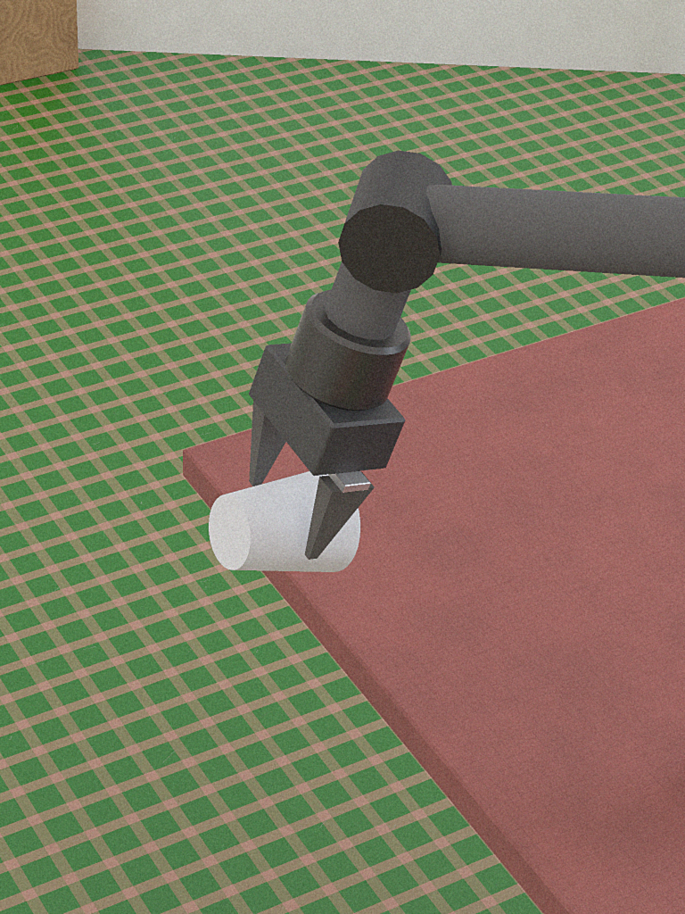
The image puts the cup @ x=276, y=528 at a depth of 1.4 meters.
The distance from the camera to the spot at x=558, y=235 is 1.2 meters.
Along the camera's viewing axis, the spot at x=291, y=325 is 3.6 meters out.
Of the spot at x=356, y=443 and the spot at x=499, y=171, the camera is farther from the spot at x=499, y=171.
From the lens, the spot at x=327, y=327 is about 1.3 meters away.
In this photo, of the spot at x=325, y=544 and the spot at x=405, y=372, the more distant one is the spot at x=405, y=372.
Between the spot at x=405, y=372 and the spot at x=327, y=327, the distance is 2.2 meters.
